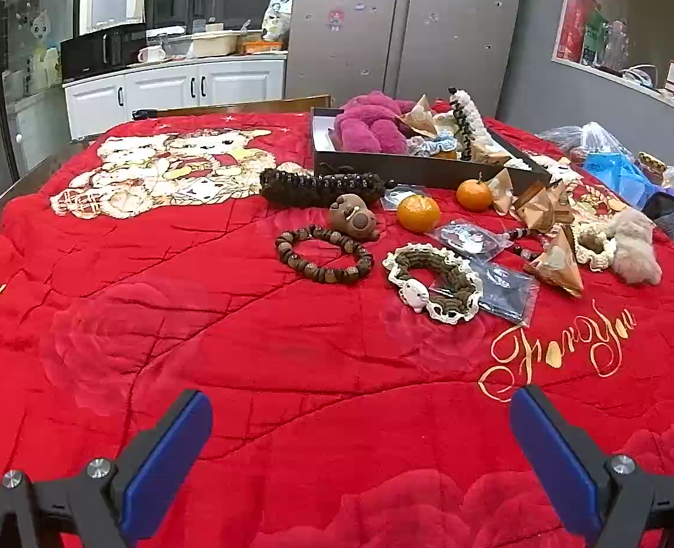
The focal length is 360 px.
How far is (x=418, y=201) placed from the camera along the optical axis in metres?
0.316

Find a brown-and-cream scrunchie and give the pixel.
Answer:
(435, 282)

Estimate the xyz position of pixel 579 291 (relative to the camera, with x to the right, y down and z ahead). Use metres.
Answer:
(0.201, 0.013, 0.252)

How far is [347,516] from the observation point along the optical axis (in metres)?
0.134

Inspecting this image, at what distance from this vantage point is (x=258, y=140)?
0.502 metres

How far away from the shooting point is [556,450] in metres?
0.072

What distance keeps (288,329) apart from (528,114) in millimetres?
1413

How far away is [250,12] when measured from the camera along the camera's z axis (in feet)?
5.546

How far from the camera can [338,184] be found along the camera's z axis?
34.0cm

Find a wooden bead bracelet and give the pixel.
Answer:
[323, 253]

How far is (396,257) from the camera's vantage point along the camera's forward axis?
0.271 m

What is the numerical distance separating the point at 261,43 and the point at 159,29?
2.295 feet

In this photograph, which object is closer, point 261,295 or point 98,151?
point 261,295

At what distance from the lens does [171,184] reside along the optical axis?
1.235 ft

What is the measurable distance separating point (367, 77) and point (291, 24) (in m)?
0.369

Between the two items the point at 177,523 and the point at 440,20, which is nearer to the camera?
the point at 177,523

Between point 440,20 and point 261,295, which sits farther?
point 440,20

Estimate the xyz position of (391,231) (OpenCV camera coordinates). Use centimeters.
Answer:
(4.9, -3.9, 32.3)

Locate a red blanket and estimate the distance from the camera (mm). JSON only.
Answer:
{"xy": [255, 350], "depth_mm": 206}

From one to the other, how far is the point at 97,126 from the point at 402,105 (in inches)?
75.95
